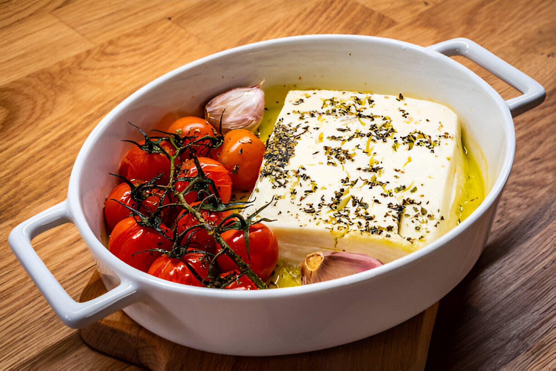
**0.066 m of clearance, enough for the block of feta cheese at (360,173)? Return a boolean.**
False

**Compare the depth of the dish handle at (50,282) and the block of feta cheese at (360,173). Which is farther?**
The block of feta cheese

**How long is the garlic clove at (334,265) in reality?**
0.034 m

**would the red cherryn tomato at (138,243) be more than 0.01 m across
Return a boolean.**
True

